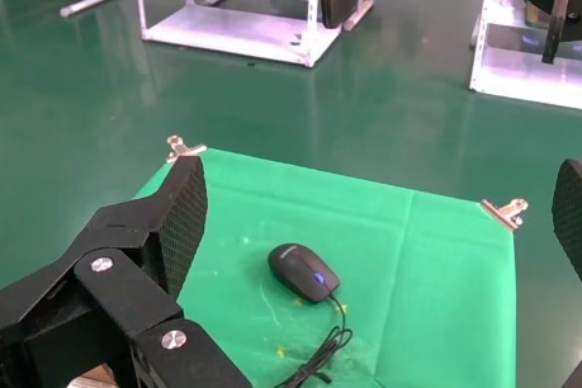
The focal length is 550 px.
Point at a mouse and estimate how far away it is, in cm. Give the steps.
Pixel: (302, 270)
Edge pixels: (275, 248), (330, 295)
Size in the image = √((330 - 275)² + (295 - 248)²) = 72 px
Physical size ≈ 9.5 cm
Distance = focal length · physical size / size in the image = 550 · 9.5 / 72 = 72.6 cm
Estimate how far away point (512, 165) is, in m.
2.198
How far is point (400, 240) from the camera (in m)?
0.788
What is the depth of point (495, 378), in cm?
61.9
